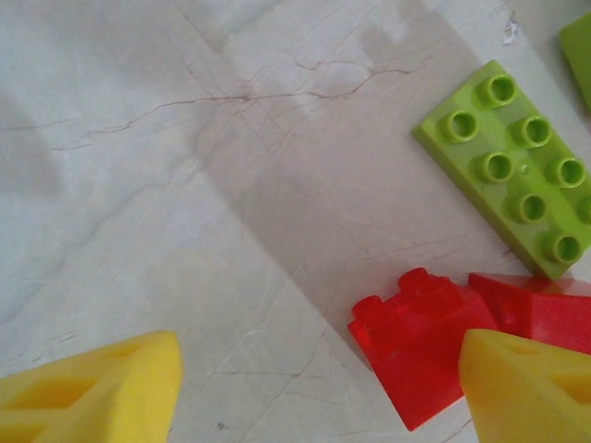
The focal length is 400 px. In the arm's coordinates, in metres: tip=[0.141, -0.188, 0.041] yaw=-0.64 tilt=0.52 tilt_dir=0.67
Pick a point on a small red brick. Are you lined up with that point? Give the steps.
Small red brick: pixel (419, 347)
Going straight down, the gripper lands at: (307, 322)
Error right in the picture ≈ 0.024 m
Error up in the picture ≈ 0.000 m
Picture right, in the arm's axes = (cos(yaw), sin(yaw)) = (cos(-0.64), sin(-0.64)) = (0.802, -0.597)
Picture up, in the arm's axes = (-sin(yaw), cos(yaw)) = (0.597, 0.802)
Move = error right × picture right + error up × picture up = 0.024 × (0.802, -0.597) + 0.000 × (0.597, 0.802) = (0.019, -0.014) m
New position = tip + move = (0.141, -0.188) + (0.019, -0.014) = (0.160, -0.202) m
Distance to move = √(0.019² + (-0.014)²) = 0.024 m
Lined up (within 0.02 m)? 0.024 ≥ 0.02, so no
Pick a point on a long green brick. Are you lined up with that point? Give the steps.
Long green brick: pixel (525, 169)
Going straight down, the gripper lands at: (307, 322)
Error right in the picture ≈ 0.065 m
Error up in the picture ≈ 0.045 m
Picture right, in the arm's axes = (cos(yaw), sin(yaw)) = (cos(-0.64), sin(-0.64)) = (0.802, -0.597)
Picture up, in the arm's axes = (-sin(yaw), cos(yaw)) = (0.597, 0.802)
Move = error right × picture right + error up × picture up = 0.065 × (0.802, -0.597) + 0.045 × (0.597, 0.802) = (0.079, -0.003) m
New position = tip + move = (0.141, -0.188) + (0.079, -0.003) = (0.220, -0.191) m
Distance to move = √(0.079² + (-0.003)²) = 0.079 m
Lined up (within 0.02 m)? 0.079 ≥ 0.02, so no
